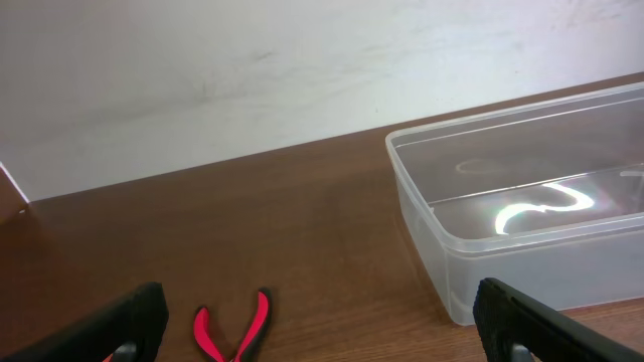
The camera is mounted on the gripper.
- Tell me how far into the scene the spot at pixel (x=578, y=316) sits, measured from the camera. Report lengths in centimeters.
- 23.9cm.
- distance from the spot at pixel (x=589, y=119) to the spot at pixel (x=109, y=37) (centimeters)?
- That's roughly 67.6cm.
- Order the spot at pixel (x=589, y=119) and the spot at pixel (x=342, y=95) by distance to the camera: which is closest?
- The spot at pixel (x=589, y=119) sits closer.
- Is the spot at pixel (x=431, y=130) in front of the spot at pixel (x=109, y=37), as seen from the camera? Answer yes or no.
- yes
